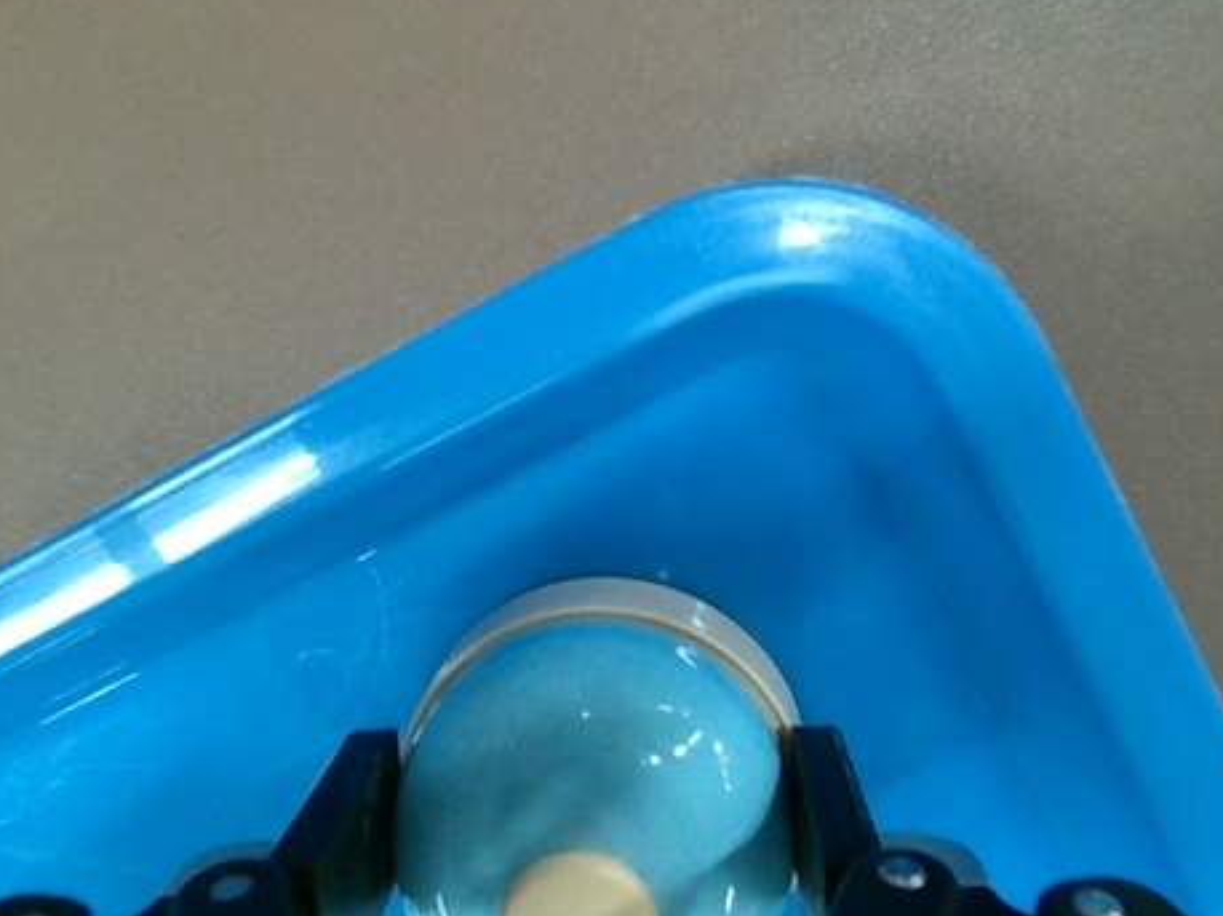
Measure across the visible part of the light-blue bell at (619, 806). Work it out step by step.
Actual size ~ 5.2 cm
Edges: (399, 799), (786, 812)
Size in pixels = sqrt((786 - 399)**2 + (812 - 799)**2) = 387 px
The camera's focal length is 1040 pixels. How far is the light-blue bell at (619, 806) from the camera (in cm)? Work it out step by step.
Depth = focal length * actual size / size in pixels = 1040 * 5.2 / 387 = 14.0 cm
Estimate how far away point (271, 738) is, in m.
0.173
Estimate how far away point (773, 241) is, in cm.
12.9
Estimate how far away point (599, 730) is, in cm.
13.1
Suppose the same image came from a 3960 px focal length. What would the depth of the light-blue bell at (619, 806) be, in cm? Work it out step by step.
Depth = focal length * actual size / size in pixels = 3960 * 5.2 / 387 = 53.2 cm
